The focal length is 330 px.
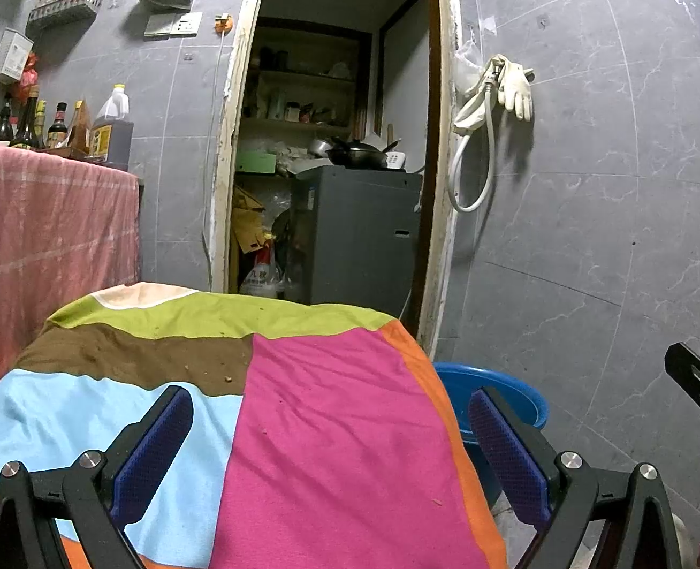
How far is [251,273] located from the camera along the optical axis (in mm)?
1766

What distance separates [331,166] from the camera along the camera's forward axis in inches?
48.84

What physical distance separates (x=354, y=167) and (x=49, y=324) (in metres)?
1.41

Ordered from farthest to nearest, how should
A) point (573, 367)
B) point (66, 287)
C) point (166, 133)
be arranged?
point (166, 133)
point (573, 367)
point (66, 287)

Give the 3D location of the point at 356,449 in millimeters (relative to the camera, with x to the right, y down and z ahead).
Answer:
(6, 119, 217)

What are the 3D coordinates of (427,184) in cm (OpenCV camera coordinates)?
(27.9, -35.3, 110.8)

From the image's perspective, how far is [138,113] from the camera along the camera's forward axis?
2.225ft

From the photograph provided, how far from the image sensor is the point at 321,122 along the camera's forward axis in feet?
6.69

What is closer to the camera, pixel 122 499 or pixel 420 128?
pixel 122 499

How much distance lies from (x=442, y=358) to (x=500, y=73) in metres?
1.00

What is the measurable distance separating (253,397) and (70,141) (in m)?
0.79

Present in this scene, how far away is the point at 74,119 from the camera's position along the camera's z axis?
0.51 meters

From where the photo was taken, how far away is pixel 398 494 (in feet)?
0.58

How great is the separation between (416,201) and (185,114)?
3.332ft

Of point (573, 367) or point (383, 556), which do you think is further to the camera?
point (573, 367)

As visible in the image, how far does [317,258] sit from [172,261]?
0.61 meters

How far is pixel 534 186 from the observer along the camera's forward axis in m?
0.80

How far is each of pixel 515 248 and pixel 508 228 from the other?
66mm

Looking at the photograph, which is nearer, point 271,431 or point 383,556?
point 383,556

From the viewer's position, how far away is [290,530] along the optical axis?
0.426ft

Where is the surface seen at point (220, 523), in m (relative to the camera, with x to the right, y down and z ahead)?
(-0.063, 0.120, 0.123)

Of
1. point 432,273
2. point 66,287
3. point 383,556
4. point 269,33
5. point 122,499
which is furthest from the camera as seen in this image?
point 269,33

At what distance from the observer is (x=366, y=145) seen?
4.993ft
